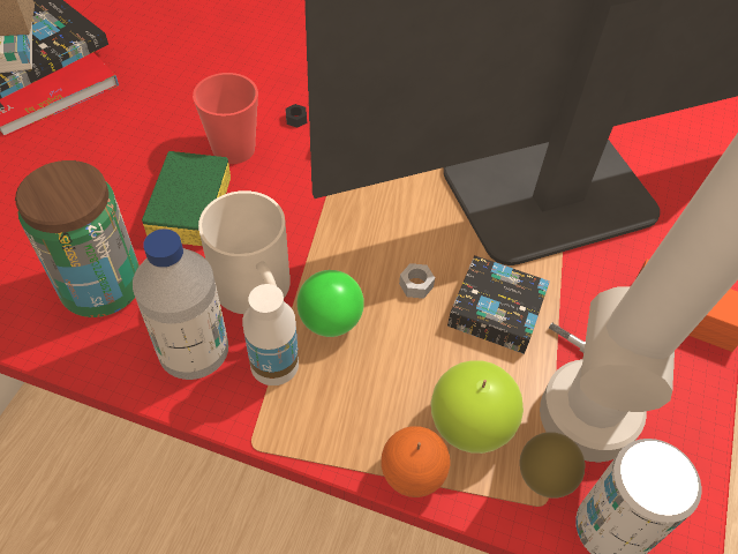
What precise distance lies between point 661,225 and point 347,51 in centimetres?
45.6

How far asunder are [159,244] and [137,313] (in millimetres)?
185

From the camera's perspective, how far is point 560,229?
855 millimetres

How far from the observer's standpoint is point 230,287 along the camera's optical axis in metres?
0.753

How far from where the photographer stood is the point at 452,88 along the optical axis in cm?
70.1

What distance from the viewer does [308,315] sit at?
2.404 ft

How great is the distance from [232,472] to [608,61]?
1.022 meters

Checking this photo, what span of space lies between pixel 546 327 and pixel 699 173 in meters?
0.320

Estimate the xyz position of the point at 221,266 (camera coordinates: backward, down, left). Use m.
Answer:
(-0.726, -0.010, 0.140)

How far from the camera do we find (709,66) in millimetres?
809

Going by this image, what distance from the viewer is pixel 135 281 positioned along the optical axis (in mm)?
657

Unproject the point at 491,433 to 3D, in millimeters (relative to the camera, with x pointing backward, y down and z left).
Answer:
(-653, 135, -106)

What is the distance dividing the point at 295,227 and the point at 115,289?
0.208 m

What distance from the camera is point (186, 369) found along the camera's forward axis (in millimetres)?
725

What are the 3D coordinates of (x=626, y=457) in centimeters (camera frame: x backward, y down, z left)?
(-57.8, 13.8, -19.7)

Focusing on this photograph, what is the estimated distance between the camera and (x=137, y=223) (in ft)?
2.800

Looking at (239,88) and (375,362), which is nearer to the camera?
(375,362)

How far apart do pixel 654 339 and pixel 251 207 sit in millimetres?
408

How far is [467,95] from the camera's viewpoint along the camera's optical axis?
715mm

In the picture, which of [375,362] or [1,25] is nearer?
[375,362]
